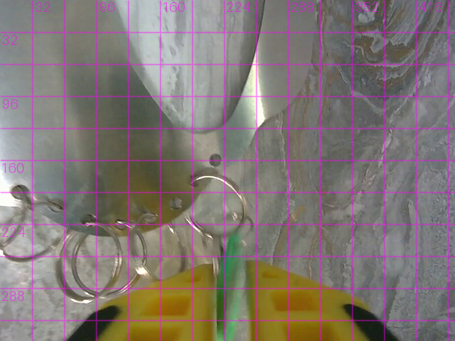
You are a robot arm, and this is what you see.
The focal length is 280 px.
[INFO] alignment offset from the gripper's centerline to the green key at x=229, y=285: left 0.00 meters / down 0.01 meters
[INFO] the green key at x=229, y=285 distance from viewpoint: 0.10 meters
